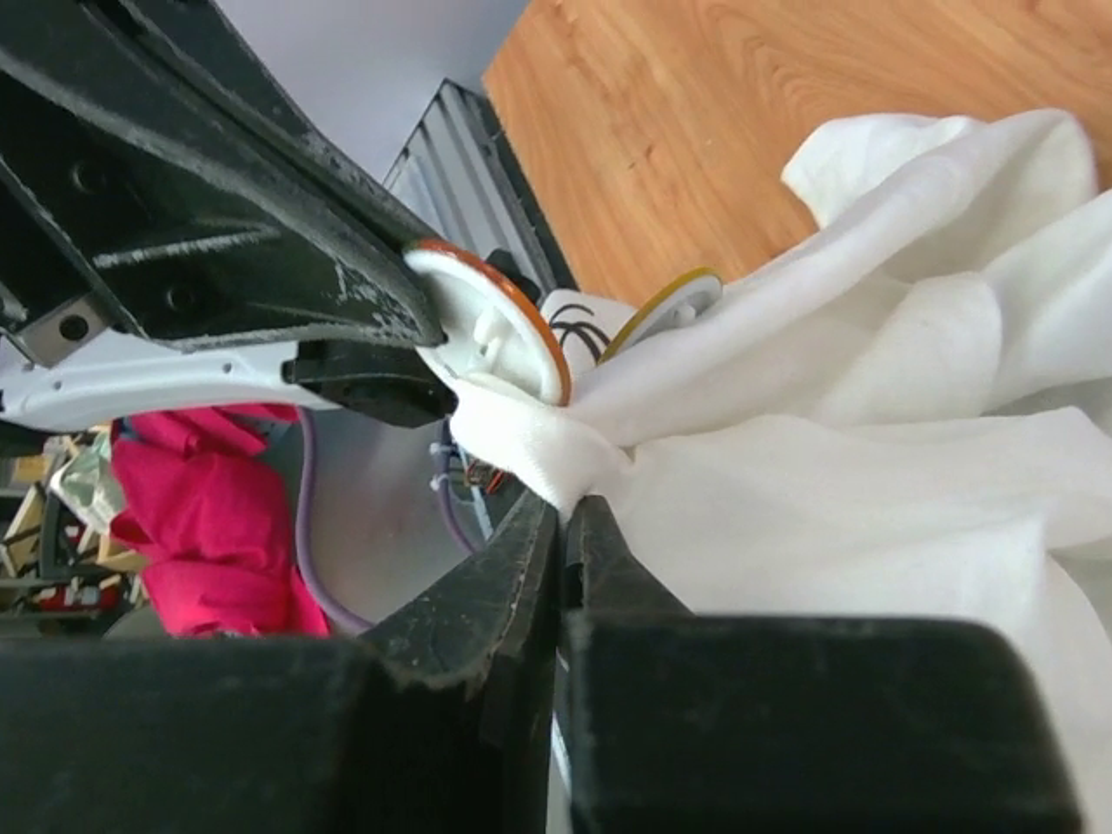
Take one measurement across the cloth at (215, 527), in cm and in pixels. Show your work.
Real span ~ 16.6 cm
Opposite edges: (120, 542), (290, 516)
Apparent span = sqrt((290 - 120)**2 + (542 - 516)**2) = 172 px
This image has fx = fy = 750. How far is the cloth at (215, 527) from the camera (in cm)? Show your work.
Depth = focal length * real span / apparent span = 750 * 16.6 / 172 = 72.4 cm
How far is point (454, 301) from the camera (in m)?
0.138
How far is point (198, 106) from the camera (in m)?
0.133
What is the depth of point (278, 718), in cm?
3.2
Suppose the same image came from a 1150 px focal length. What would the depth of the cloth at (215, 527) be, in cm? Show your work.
Depth = focal length * real span / apparent span = 1150 * 16.6 / 172 = 111.0 cm
